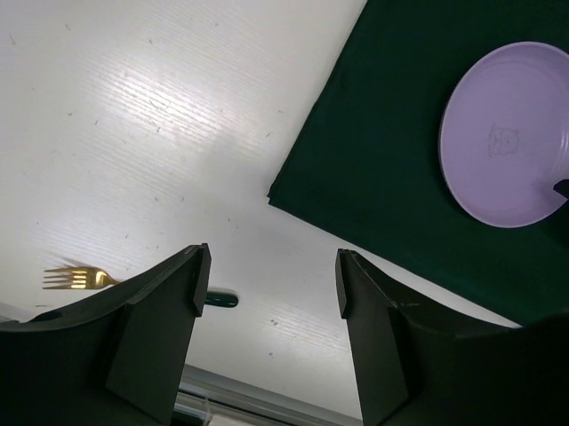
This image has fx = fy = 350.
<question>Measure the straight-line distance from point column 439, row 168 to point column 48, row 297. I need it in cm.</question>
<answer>Roughly 44.1 centimetres.</answer>
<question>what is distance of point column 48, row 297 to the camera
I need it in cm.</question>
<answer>Roughly 35.3 centimetres.</answer>
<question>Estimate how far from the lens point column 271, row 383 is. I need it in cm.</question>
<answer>Roughly 41.8 centimetres.</answer>
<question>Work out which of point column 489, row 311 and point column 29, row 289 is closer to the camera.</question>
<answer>Point column 29, row 289.</answer>
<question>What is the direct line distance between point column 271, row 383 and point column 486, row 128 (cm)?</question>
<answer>Roughly 39.0 centimetres.</answer>
